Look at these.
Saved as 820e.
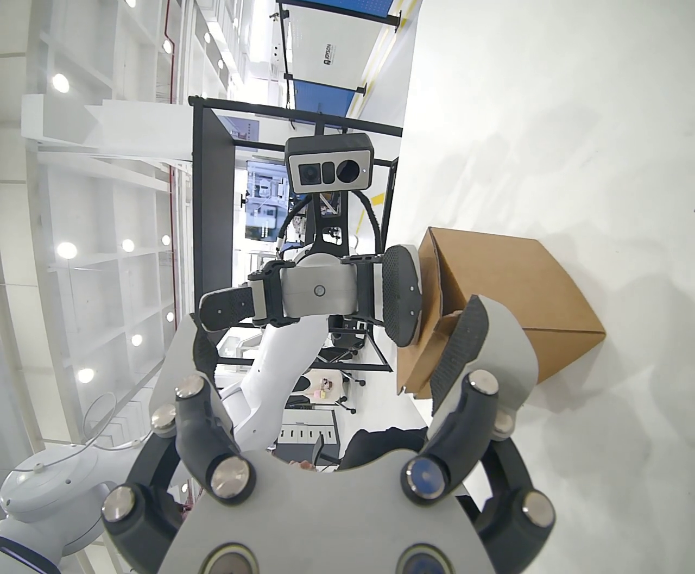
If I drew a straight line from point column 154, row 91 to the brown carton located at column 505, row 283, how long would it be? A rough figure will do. 5.5 metres.
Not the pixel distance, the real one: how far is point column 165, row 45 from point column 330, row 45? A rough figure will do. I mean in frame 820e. 3.2 metres.
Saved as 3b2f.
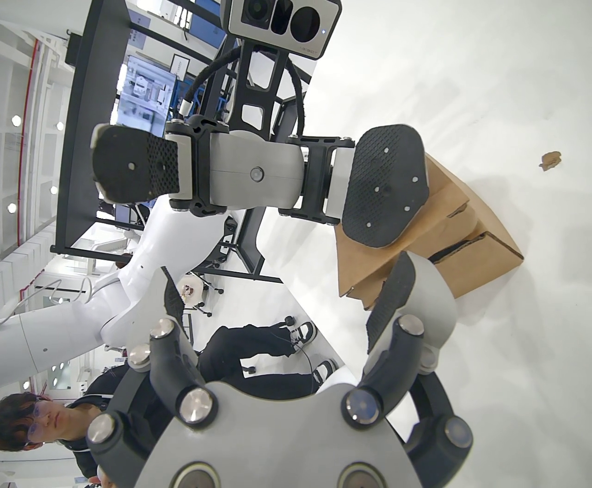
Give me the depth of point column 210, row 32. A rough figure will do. 2.7 metres.
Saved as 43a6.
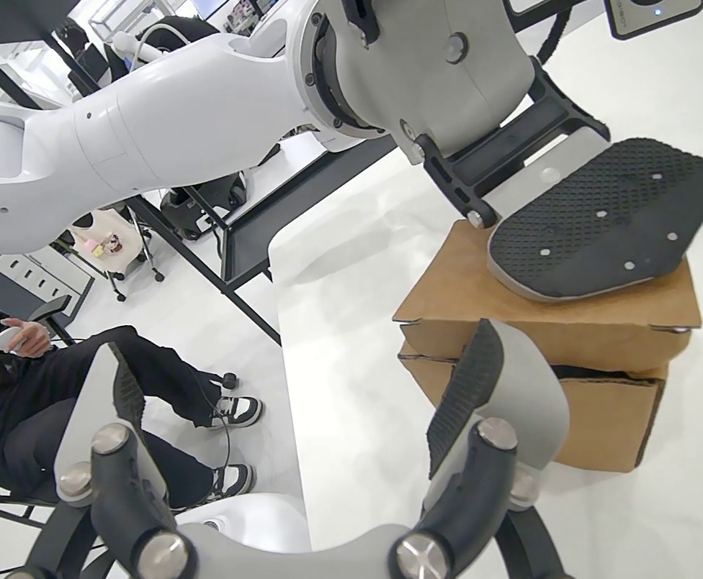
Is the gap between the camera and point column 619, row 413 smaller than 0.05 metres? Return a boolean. False
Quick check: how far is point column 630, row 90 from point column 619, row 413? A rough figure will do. 0.3 metres.
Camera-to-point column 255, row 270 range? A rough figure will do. 0.7 metres.
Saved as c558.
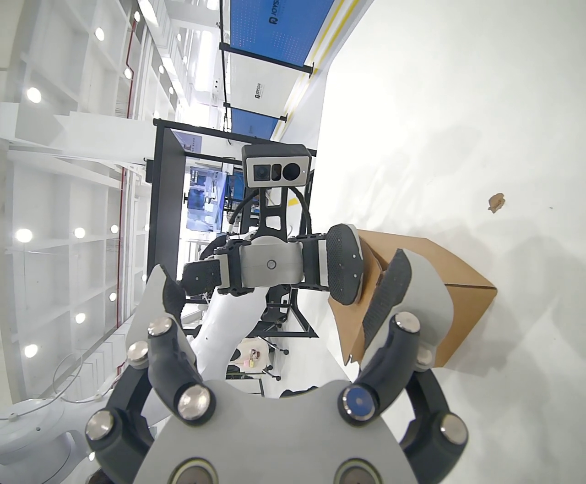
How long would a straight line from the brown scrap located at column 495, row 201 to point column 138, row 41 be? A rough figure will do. 6.2 metres.
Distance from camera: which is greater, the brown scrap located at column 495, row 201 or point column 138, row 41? Point column 138, row 41.
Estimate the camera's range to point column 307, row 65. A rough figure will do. 2.4 metres.
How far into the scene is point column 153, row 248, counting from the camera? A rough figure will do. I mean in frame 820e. 4.2 metres.
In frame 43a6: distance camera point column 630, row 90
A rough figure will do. 0.3 metres.
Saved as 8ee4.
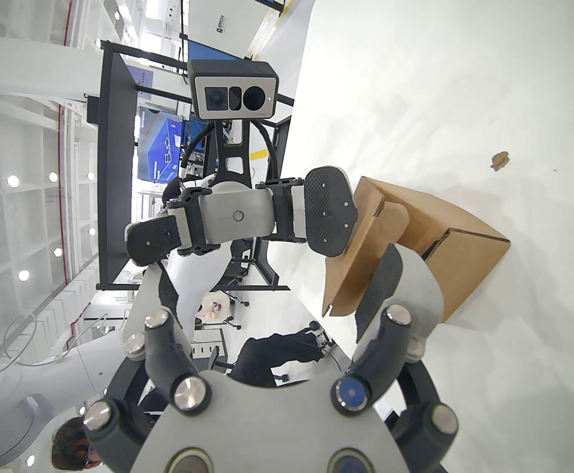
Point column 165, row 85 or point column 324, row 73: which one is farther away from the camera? Point column 165, row 85.
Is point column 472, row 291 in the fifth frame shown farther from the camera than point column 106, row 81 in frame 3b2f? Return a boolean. False
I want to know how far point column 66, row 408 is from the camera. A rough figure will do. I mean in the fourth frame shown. 0.3 metres.
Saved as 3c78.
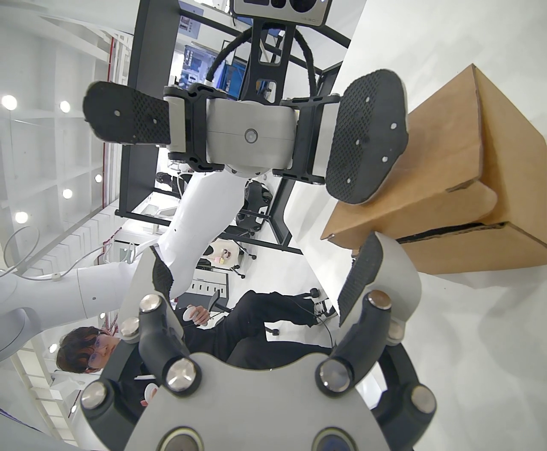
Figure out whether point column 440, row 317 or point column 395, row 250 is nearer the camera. Point column 395, row 250.
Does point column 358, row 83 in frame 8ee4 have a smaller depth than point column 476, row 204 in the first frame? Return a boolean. False
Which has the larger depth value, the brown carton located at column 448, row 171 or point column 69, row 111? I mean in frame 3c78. Point column 69, row 111.
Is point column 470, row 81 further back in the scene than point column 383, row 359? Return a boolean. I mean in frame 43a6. False
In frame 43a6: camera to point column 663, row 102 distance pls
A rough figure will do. 0.3 metres.
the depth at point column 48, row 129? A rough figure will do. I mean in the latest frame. 2.8 metres.
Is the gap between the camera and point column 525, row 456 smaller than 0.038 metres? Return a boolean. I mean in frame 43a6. False
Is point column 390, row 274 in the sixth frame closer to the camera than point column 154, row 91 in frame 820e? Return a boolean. True
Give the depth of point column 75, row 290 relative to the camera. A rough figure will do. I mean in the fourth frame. 3.5 metres.
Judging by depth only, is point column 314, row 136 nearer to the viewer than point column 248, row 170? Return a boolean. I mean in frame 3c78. True
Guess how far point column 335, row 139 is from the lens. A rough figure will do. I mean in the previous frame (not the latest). 0.3 metres.
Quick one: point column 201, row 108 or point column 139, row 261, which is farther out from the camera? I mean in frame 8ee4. Point column 201, row 108.
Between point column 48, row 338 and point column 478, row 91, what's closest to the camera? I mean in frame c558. Point column 478, row 91.
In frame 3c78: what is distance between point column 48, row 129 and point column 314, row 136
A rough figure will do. 4.5 metres.
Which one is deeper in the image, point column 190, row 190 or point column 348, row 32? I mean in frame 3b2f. Point column 348, row 32.
